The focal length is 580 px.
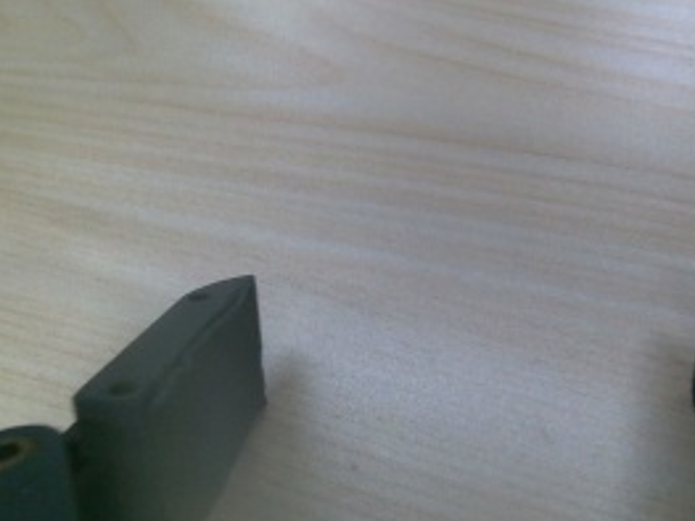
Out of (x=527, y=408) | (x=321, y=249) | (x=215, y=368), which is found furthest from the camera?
(x=321, y=249)

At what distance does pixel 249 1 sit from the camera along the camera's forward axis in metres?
0.173

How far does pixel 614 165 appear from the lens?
0.420 feet

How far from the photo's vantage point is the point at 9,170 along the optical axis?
15.2 cm

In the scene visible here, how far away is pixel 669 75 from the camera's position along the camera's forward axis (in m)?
0.139

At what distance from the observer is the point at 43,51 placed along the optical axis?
0.566 feet

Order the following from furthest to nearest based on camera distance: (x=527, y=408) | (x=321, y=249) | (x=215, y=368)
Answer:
(x=321, y=249), (x=527, y=408), (x=215, y=368)

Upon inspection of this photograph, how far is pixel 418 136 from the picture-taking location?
140 mm

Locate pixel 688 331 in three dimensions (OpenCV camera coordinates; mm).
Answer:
(68, 14, 107)

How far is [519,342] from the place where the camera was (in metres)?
0.111

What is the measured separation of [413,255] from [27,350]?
0.081m

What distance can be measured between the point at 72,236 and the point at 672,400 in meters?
0.132

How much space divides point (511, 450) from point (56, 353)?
9.3 cm

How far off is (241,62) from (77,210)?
0.057 meters

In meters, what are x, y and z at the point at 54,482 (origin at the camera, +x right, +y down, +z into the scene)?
(-0.027, 0.021, 0.057)

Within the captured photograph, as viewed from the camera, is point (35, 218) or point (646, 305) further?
point (35, 218)

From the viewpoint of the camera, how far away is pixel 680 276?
0.113 meters

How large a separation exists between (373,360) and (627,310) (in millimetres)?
53

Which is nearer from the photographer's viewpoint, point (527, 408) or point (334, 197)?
point (527, 408)

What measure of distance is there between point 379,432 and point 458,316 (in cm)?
2.8

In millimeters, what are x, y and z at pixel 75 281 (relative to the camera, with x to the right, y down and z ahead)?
(-58, 5, 133)

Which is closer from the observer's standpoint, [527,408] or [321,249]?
[527,408]

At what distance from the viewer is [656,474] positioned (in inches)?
3.75
